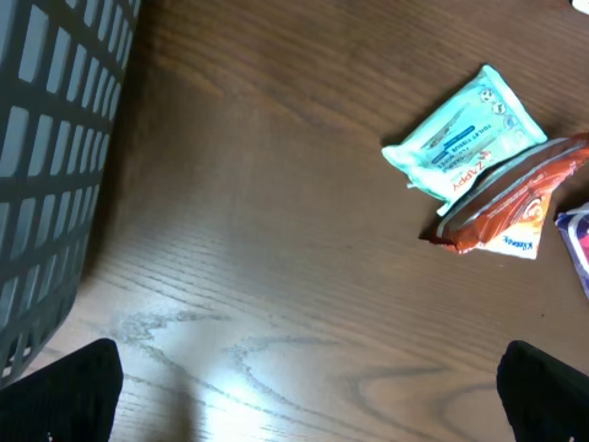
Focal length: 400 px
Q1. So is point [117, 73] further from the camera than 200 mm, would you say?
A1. yes

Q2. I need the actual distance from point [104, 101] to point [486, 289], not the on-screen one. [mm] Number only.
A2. 366

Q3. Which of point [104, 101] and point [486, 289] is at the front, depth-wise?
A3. point [104, 101]

